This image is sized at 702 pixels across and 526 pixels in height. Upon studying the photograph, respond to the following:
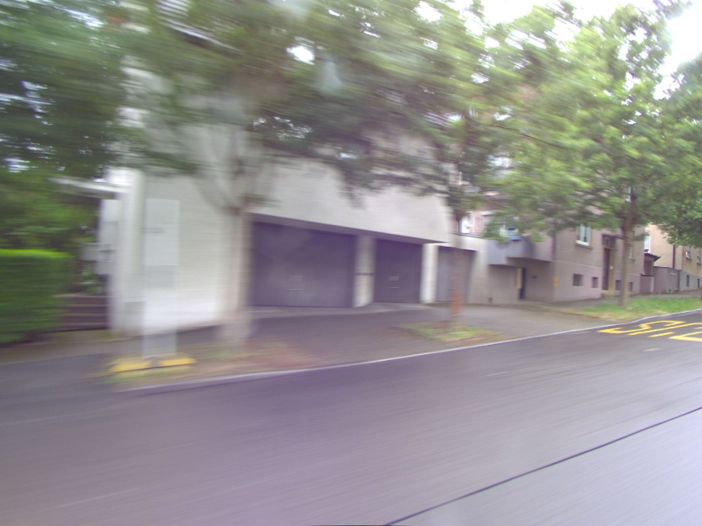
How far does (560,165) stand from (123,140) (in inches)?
413

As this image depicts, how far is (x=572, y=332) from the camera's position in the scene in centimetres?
1044

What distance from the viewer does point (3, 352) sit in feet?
26.8

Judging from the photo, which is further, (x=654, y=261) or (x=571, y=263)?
(x=654, y=261)

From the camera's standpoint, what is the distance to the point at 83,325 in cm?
1054

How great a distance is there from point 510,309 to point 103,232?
13913 mm

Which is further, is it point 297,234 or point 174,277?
point 297,234

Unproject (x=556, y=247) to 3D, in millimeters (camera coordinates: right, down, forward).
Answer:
(9108, -650, 18891)

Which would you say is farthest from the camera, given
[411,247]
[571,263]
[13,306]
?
[571,263]

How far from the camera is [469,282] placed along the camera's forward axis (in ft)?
59.6

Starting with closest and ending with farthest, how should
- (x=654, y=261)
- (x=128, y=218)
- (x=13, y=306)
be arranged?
(x=13, y=306) → (x=128, y=218) → (x=654, y=261)

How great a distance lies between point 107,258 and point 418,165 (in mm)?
9699

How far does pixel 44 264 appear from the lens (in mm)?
8704

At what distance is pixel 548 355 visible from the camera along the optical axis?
7.46m

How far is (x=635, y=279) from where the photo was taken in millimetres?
25486

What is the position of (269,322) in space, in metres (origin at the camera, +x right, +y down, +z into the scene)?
(-1.94, 1.37, 10.36)

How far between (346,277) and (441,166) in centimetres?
594

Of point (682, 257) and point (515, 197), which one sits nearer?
point (515, 197)

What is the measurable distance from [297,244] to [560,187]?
7.90 metres

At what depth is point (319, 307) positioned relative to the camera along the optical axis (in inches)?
501

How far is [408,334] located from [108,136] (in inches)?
267

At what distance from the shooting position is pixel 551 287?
51.1ft

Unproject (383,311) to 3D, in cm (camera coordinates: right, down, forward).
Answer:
(97, 140, 1279)
